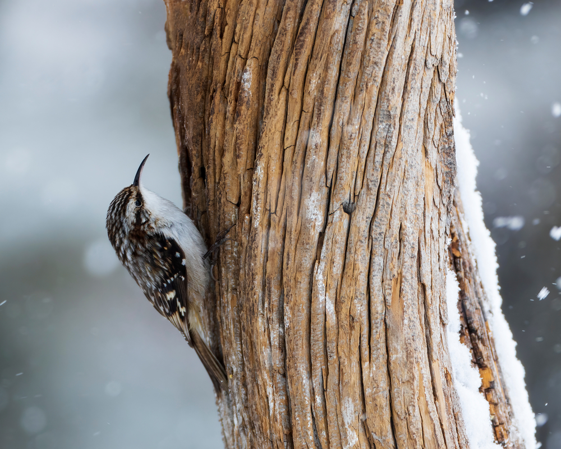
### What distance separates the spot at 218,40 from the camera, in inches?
~6.5 inches

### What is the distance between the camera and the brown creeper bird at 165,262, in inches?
~8.3 inches

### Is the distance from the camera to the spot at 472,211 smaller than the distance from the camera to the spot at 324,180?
no

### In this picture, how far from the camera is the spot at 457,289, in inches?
~7.5 inches

